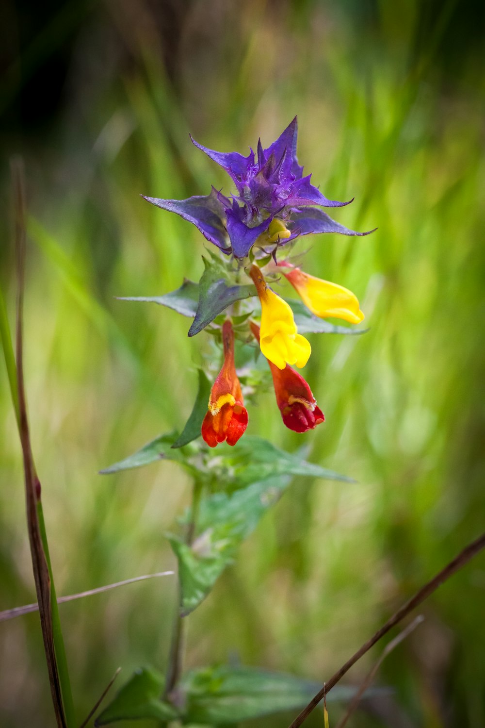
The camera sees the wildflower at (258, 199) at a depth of 4 in.
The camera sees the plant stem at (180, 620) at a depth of 5 in.
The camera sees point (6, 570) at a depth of 7 in.
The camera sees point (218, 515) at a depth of 6 in.
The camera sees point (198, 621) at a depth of 7 in.
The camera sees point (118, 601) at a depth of 7 in.
